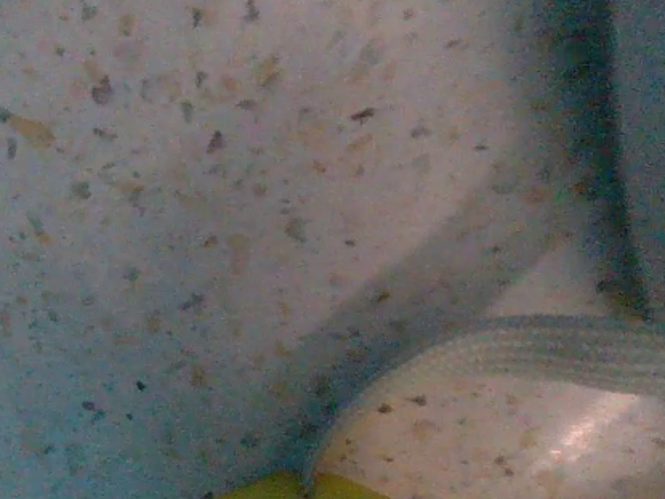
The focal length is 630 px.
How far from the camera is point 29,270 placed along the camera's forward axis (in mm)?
84

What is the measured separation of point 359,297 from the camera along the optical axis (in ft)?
0.286

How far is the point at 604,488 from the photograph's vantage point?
94 mm

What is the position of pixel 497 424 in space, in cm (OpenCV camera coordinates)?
(2.4, 2.6, 9.2)

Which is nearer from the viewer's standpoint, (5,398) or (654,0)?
(654,0)

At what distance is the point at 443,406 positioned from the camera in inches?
3.57

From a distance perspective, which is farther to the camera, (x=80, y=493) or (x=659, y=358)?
(x=80, y=493)

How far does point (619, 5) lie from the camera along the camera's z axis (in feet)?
0.225

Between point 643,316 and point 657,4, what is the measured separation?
4.4 centimetres

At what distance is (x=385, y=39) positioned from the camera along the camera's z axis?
81 millimetres

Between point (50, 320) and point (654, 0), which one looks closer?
point (654, 0)

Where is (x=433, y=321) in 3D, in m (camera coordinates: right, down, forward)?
(0.014, 0.010, 0.088)

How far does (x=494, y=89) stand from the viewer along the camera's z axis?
8.3cm

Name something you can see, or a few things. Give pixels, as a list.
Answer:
- flat white lace strand (619, 360)

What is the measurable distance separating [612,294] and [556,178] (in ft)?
0.060

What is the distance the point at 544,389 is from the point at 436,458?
1.9 centimetres

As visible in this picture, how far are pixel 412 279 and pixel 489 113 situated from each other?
24 millimetres

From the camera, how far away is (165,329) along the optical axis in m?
0.087
